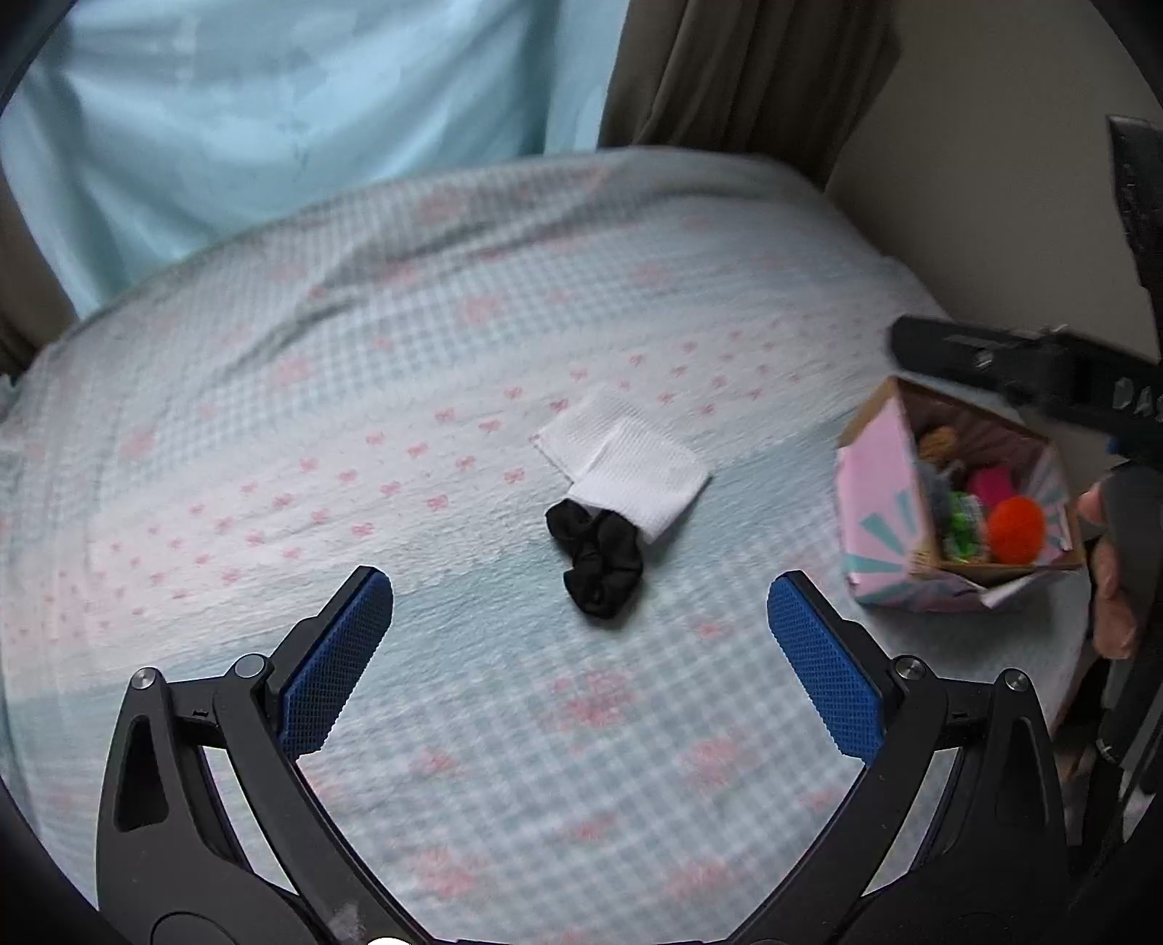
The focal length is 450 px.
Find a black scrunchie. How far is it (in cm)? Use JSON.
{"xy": [596, 564], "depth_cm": 29.0}
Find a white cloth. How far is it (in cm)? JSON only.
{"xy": [630, 473], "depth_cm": 34.7}
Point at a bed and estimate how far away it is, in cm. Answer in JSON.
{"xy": [436, 328], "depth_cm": 40.3}
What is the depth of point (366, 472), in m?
0.32
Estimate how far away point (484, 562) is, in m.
0.30
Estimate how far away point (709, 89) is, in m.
0.59
